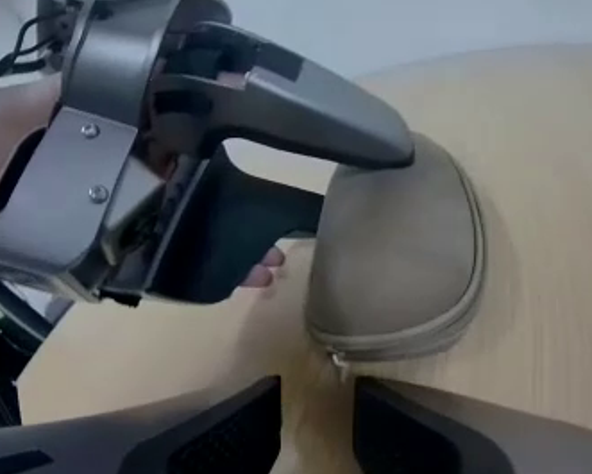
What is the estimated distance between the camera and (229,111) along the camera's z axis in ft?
0.36

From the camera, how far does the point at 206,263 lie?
0.14m

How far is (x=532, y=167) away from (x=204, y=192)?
0.24 m

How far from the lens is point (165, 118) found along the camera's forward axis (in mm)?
113

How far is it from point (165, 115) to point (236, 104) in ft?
0.11

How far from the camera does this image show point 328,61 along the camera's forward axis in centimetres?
80.2

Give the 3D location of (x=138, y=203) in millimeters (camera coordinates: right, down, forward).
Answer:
(-60, -13, 97)

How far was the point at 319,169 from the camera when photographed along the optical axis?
1.073 feet

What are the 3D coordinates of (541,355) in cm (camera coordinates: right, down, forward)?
(10.6, 5.2, 8.5)

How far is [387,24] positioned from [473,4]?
243 mm

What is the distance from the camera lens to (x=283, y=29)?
787mm

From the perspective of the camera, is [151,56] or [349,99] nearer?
[151,56]

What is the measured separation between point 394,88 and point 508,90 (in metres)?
0.24

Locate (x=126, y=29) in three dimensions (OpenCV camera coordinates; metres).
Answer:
(-0.072, -0.085, 0.088)

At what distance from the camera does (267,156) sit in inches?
17.76

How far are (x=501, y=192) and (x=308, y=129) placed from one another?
15.8cm

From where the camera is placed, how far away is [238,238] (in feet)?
0.48

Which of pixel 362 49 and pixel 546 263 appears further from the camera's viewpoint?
pixel 362 49

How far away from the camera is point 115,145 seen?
0.09 meters

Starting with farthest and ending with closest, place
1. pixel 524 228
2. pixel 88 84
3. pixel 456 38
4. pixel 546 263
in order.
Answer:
1. pixel 456 38
2. pixel 524 228
3. pixel 546 263
4. pixel 88 84

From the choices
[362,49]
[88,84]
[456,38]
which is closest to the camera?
[88,84]

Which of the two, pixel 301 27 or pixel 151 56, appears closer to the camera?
pixel 151 56

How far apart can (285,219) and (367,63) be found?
831 millimetres
